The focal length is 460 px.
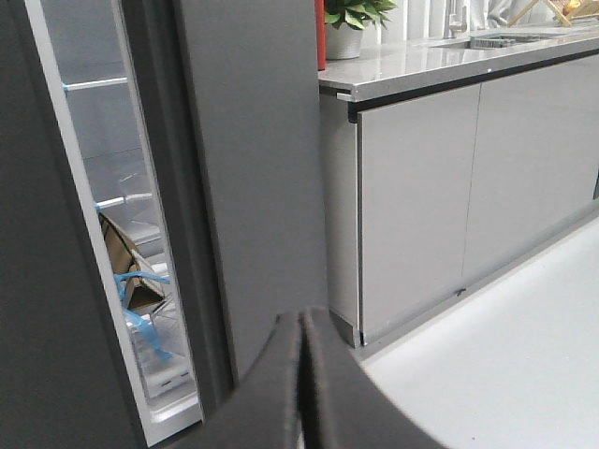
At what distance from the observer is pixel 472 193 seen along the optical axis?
60.48 inches

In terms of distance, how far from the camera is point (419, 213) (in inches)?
54.88

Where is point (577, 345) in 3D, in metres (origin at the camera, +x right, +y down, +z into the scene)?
(0.839, 0.400, 1.415)

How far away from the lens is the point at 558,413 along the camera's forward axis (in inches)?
46.08

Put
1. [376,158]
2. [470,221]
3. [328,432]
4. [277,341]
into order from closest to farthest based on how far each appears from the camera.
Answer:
[328,432] → [277,341] → [376,158] → [470,221]

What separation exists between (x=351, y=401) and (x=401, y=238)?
1.328 m

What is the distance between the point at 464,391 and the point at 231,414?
1361 millimetres

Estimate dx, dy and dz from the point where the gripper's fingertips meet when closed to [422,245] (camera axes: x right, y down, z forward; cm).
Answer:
(37.8, 6.5, 133.7)

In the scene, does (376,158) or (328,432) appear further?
(376,158)

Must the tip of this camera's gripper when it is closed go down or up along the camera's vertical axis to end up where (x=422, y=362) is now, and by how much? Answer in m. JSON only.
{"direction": "down", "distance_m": 0.409}

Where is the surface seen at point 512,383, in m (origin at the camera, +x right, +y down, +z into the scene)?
(0.582, 0.468, 1.286)

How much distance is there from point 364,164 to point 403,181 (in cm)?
18.6

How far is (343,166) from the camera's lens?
47.72 inches

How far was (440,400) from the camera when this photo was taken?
124.6 centimetres

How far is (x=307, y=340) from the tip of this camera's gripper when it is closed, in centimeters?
2.2

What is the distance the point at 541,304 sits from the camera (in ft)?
5.286

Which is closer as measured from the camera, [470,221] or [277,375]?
[277,375]

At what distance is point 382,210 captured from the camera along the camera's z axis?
1277mm

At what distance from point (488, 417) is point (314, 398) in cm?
129.4

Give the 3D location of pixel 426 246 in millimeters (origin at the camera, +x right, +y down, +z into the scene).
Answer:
(394, 101, 1468)

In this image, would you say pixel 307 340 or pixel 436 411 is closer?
pixel 307 340

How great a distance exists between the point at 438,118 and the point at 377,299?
22.12 inches

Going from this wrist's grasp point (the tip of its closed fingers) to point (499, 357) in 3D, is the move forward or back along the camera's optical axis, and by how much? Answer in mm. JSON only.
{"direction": "forward", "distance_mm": 1261}

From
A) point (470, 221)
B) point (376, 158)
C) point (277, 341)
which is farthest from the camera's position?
point (470, 221)

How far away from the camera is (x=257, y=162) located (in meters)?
0.830

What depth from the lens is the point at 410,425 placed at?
69 millimetres

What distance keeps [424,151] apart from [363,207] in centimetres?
27.2
